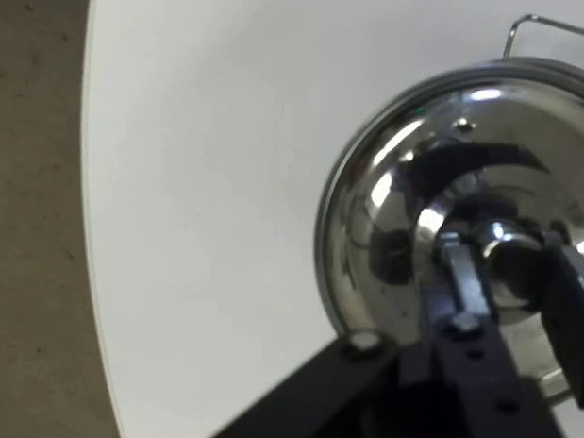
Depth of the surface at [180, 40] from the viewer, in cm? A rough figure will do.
About 26 cm.
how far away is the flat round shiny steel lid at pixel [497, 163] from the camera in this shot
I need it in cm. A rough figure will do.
About 17 cm.
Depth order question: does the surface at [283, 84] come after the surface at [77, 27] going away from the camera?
No.
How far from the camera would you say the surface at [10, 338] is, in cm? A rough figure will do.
About 114 cm.
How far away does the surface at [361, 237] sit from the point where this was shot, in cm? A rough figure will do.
About 18 cm.
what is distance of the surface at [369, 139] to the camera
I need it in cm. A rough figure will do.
About 18 cm.
